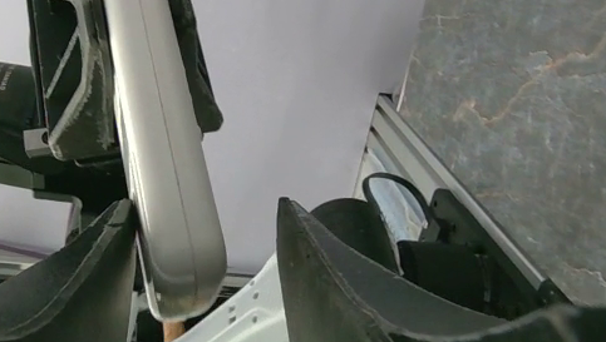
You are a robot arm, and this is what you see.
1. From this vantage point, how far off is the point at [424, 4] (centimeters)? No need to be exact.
59 cm or so.
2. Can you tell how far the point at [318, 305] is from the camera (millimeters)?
Depth: 94 mm.
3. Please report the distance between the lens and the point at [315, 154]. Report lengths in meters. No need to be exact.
It's roughly 0.72 m from the lens.
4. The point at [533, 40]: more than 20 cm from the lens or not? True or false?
true
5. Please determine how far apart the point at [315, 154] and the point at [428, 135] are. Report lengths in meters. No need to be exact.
It comes to 0.19 m.
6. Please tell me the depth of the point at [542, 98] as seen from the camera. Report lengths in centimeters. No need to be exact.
That's 40 cm.
